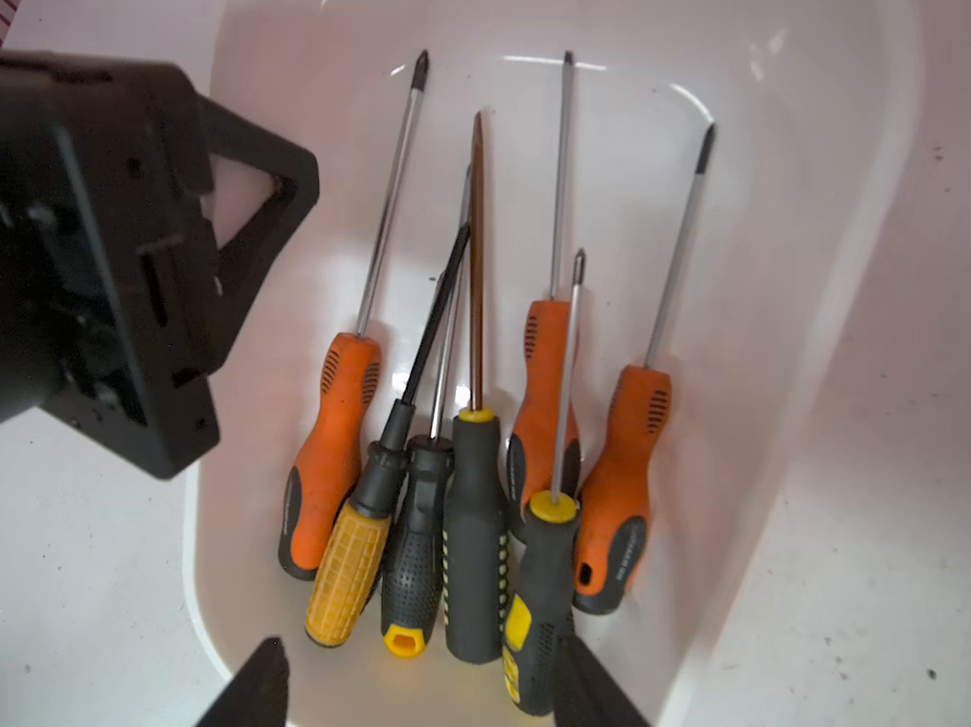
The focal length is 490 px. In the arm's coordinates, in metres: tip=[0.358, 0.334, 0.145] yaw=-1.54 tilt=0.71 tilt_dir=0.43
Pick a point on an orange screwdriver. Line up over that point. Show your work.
Orange screwdriver: at (324, 474)
Where the gripper would land: (514, 576)
Gap right in the picture ~ -0.073 m
Gap up in the picture ~ 0.034 m
Picture right, in the arm's axes = (cos(yaw), sin(yaw)) = (cos(-1.54), sin(-1.54)) = (0.031, -1.000)
Picture up, in the arm's axes = (-sin(yaw), cos(yaw)) = (1.000, 0.031)
Move = gap right * picture right + gap up * picture up = -0.073 * (0.031, -1.000) + 0.034 * (1.000, 0.031) = (0.032, 0.074) m
New position = tip + move = (0.358, 0.334) + (0.032, 0.074) = (0.390, 0.408) m
Length of the move = sqrt(0.032**2 + 0.074**2) = 0.081 m
Lined up to begin with (within 0.02 m)? 0.081 >= 0.02, so no
